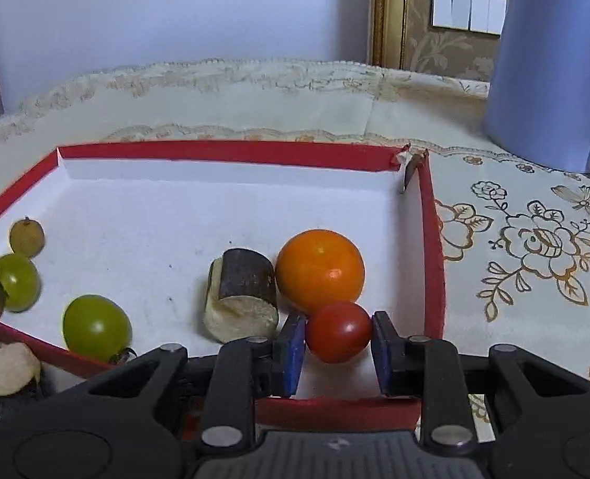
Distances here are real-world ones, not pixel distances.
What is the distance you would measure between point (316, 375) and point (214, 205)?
15.0cm

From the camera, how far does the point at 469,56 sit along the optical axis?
744 millimetres

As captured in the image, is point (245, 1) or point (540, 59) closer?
point (540, 59)

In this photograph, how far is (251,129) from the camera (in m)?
0.384

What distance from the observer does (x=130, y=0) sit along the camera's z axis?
81.7 centimetres

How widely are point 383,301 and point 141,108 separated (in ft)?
1.387

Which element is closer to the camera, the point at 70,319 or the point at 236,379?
the point at 236,379

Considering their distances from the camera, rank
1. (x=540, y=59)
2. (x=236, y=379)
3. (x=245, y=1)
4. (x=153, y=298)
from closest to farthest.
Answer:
(x=236, y=379) → (x=153, y=298) → (x=540, y=59) → (x=245, y=1)

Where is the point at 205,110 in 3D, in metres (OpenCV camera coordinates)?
(-0.108, -0.151, 0.436)

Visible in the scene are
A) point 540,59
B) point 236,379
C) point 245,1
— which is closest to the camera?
point 236,379

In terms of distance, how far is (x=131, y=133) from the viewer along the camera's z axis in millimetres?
403

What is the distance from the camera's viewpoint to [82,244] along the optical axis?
0.245m

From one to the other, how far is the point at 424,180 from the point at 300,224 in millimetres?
83

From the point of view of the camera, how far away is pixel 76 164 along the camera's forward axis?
0.313 meters

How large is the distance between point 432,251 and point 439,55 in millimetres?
748

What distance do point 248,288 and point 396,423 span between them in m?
0.082

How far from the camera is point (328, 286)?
0.570 ft

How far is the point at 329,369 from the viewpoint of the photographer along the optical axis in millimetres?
166

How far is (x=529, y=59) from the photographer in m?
0.280

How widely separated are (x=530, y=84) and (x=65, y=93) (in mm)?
723

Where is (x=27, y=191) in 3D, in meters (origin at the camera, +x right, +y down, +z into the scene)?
(-0.231, -0.039, 0.277)

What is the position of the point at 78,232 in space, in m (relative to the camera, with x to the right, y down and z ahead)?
(-0.160, -0.004, 0.257)
